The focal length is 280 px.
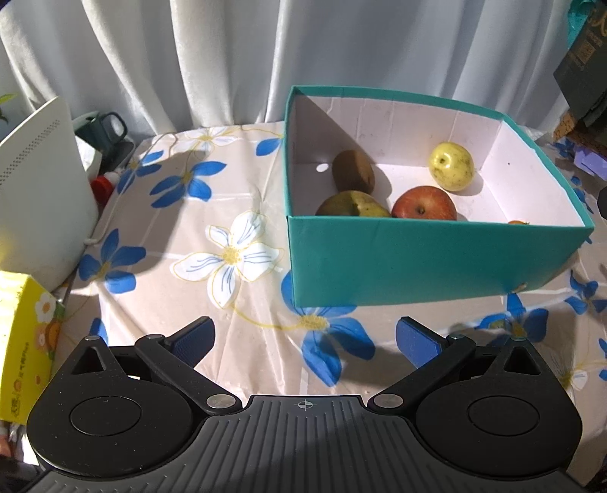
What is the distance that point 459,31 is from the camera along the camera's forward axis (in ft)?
1.031

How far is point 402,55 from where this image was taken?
365mm

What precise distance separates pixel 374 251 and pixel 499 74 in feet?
1.667

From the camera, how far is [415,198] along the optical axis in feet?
0.807

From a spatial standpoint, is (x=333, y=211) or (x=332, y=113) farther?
(x=332, y=113)

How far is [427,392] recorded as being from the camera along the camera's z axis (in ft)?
0.203

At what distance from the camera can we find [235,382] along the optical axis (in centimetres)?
19.8

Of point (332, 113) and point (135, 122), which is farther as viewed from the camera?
point (135, 122)

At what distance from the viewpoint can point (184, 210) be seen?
1.018ft

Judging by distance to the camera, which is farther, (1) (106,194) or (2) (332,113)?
(1) (106,194)

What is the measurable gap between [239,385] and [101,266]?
8.22 inches

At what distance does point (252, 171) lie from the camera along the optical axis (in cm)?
34.9

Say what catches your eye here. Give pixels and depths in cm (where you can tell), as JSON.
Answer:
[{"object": "yellow apple", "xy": [452, 166], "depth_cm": 29.4}, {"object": "dark mug", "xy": [107, 130], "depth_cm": 37.5}, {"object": "yellow carton", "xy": [22, 341]}, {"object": "teal box", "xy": [417, 261], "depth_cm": 18.2}, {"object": "small orange", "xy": [517, 222]}, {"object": "red apple", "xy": [424, 204], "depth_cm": 24.1}]

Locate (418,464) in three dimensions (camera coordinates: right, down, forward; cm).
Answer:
(2.1, 4.0, 3.8)

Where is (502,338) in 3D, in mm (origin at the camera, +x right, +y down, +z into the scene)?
(190, 84, 212)

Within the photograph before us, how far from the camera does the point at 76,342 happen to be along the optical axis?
8.12 inches

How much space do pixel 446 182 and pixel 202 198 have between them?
295 mm

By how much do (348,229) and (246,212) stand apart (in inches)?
6.73
